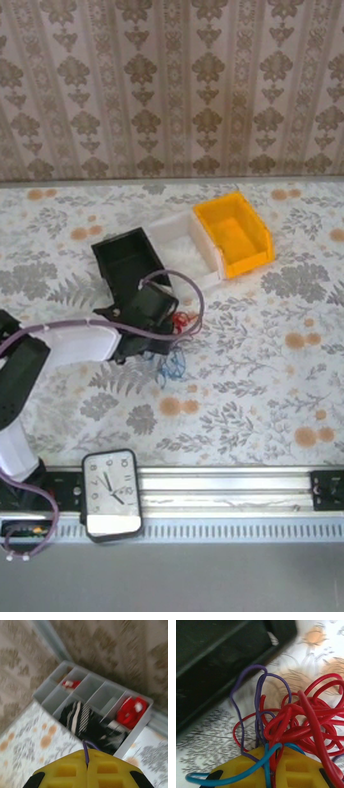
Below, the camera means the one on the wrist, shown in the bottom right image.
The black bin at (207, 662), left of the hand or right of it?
Left
